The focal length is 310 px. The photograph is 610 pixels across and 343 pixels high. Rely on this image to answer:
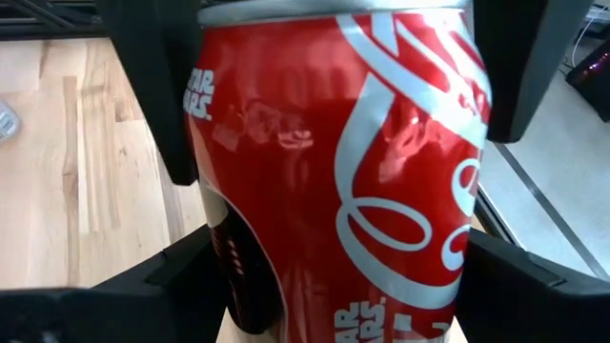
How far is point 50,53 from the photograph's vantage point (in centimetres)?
45.1

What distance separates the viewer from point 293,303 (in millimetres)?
66

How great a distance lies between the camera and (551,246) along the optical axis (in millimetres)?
1506

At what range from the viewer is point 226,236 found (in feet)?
0.221

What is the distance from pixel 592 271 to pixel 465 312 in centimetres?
197.2

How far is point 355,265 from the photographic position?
6.2cm

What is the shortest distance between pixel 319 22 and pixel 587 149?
8.669ft

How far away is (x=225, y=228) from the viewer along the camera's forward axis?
0.066 m

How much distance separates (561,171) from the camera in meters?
1.822

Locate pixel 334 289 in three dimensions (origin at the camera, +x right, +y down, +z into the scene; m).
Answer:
(0.005, 0.025, 0.064)

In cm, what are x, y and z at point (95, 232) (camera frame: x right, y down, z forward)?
(-23.5, 6.7, 33.4)

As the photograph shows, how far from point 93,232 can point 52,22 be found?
341 mm

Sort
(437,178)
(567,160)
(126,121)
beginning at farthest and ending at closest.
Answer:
(567,160) > (126,121) > (437,178)

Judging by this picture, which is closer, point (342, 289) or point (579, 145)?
point (342, 289)

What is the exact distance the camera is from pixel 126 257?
0.327m

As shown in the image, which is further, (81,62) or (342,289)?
(81,62)

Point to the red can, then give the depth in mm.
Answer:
[334, 162], 56 mm

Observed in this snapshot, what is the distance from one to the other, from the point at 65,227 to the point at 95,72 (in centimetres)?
24.2
